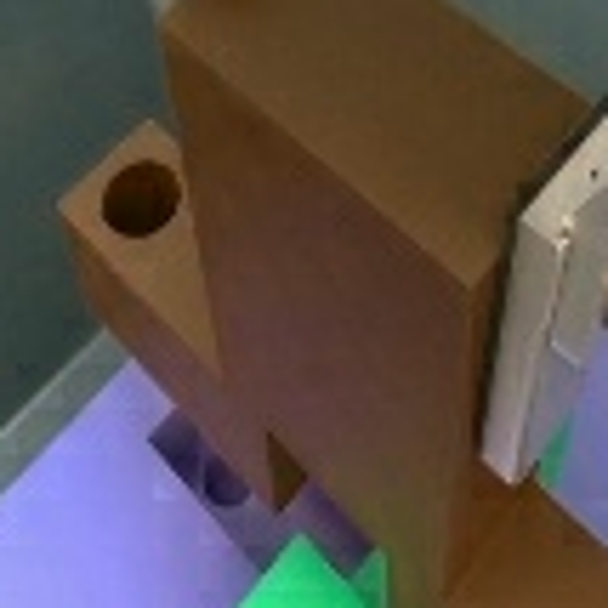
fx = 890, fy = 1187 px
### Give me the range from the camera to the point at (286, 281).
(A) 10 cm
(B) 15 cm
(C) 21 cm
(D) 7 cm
B

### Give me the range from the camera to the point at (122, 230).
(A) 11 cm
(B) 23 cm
B

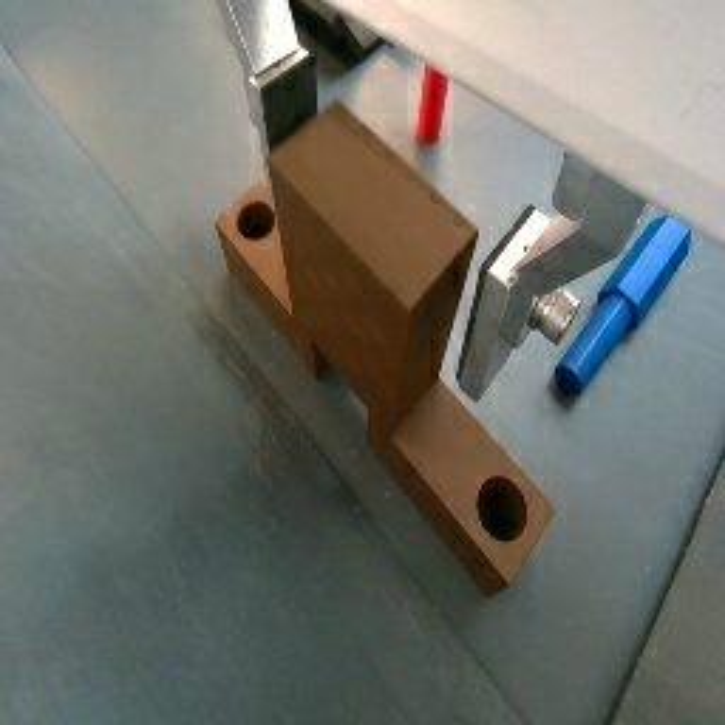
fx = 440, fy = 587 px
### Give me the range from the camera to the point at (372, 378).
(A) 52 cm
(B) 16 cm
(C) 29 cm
B

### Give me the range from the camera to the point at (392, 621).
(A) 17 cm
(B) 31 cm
A

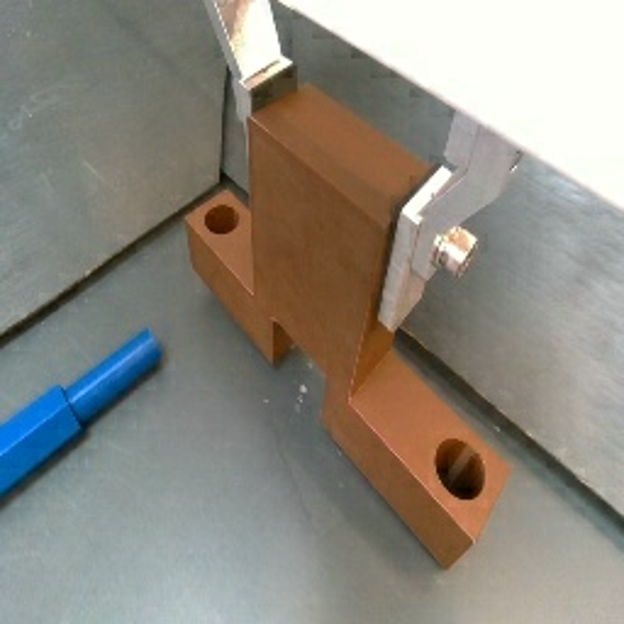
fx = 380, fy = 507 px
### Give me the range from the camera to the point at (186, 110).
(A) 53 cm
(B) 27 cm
B

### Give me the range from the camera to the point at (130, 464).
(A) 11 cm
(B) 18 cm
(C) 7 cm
B

